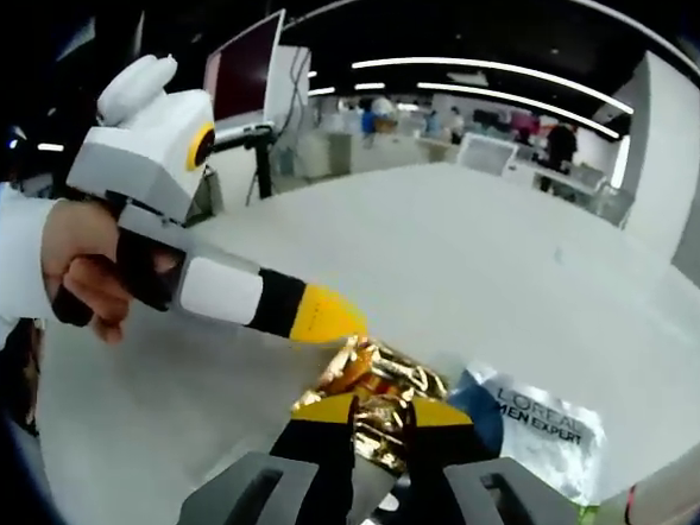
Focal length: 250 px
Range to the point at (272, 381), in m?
0.127
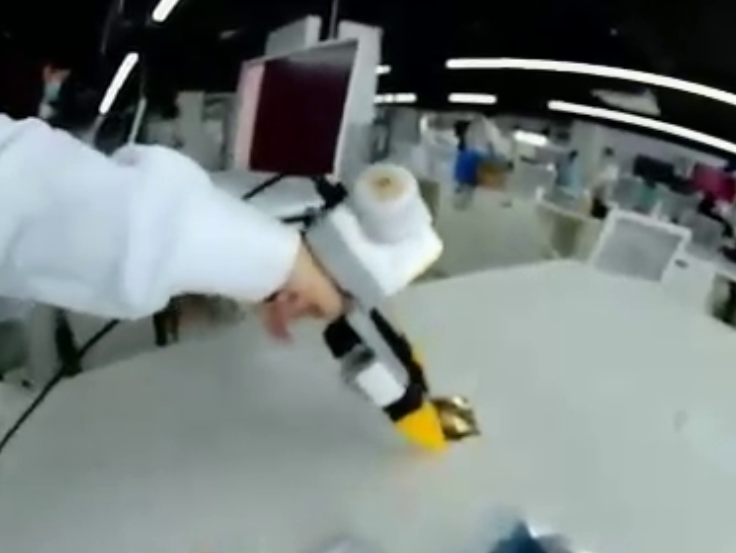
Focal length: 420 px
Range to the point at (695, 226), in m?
2.814
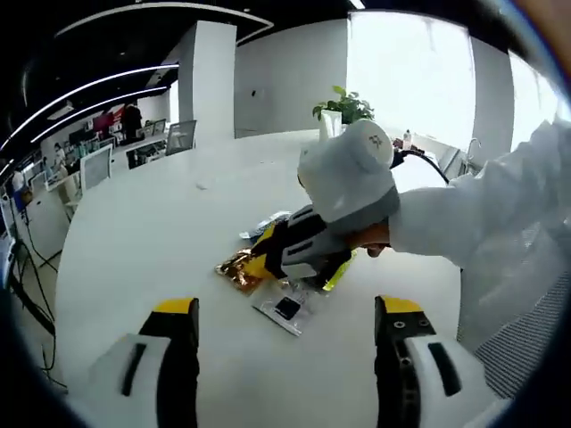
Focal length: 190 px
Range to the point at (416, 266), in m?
0.233
